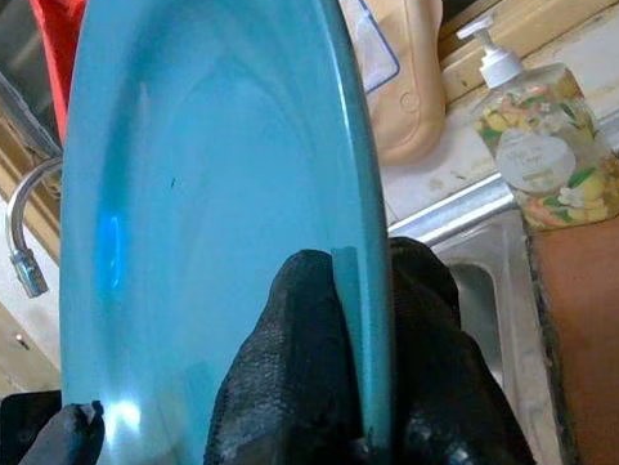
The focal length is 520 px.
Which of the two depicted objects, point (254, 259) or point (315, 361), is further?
point (254, 259)

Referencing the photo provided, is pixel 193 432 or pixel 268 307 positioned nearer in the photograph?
pixel 268 307

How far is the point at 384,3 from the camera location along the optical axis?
51.0 cm

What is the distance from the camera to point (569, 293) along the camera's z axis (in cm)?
36.3

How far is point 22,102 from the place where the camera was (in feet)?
2.512

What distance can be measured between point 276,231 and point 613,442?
221mm

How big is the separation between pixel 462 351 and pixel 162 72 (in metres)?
0.135

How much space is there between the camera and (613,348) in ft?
0.970

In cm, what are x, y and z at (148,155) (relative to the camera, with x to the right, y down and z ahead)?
(-6.0, -2.9, 18.9)

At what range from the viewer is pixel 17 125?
0.763 meters

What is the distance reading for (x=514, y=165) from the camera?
0.426 m

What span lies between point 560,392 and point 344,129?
28.2 cm

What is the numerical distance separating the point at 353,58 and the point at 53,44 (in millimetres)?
708

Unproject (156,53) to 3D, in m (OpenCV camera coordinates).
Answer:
(-0.049, -0.057, 0.160)

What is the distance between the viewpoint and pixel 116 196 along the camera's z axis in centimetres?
21.3

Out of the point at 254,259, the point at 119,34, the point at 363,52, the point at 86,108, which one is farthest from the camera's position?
the point at 363,52

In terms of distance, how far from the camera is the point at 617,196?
1.313 feet

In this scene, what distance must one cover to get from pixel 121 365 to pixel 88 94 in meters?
0.114

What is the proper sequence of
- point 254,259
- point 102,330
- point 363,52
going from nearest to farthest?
point 254,259 → point 102,330 → point 363,52

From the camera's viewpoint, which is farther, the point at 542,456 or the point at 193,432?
the point at 542,456

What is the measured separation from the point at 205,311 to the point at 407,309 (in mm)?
104

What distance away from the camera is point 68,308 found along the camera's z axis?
0.791ft

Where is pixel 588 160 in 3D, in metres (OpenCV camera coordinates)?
(0.211, -0.055, 0.394)
